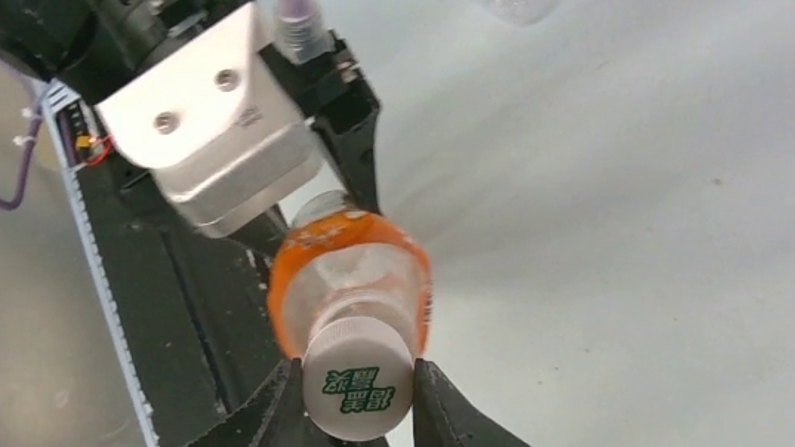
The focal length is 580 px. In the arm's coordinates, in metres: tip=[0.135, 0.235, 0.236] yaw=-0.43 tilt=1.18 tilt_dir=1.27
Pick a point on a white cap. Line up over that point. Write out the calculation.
White cap: at (356, 363)
Where the gripper would land: (360, 369)
Gap right in the image ≈ 0.002 m
Gap up in the image ≈ 0.000 m
Image right, in the arm's axes = (cos(yaw), sin(yaw)) = (cos(-0.43), sin(-0.43)) = (0.909, -0.417)
Image up, in the arm's axes = (-sin(yaw), cos(yaw)) = (0.417, 0.909)
Move = gap right · image right + gap up · image up = 0.002 · (0.909, -0.417) + 0.000 · (0.417, 0.909) = (0.002, -0.001) m
Goal = tip + move = (0.135, 0.235) + (0.002, -0.001) = (0.137, 0.234) m
Distance to move = √(0.002² + (-0.001)²) = 0.002 m
Lined up before moving (within 0.02 m)? 0.002 < 0.02, so yes
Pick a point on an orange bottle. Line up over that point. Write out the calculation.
Orange bottle: at (350, 289)
Where the gripper would land: (360, 369)
Gap right in the image ≈ -0.011 m
Gap up in the image ≈ 0.029 m
Image right, in the arm's axes = (cos(yaw), sin(yaw)) = (cos(-0.43), sin(-0.43)) = (0.909, -0.417)
Image up, in the arm's axes = (-sin(yaw), cos(yaw)) = (0.417, 0.909)
Move = gap right · image right + gap up · image up = -0.011 · (0.909, -0.417) + 0.029 · (0.417, 0.909) = (0.002, 0.031) m
Goal = tip + move = (0.135, 0.235) + (0.002, 0.031) = (0.137, 0.266) m
Distance to move = √(0.002² + 0.031²) = 0.031 m
Lined up before moving (within 0.02 m)? 0.031 ≥ 0.02, so no
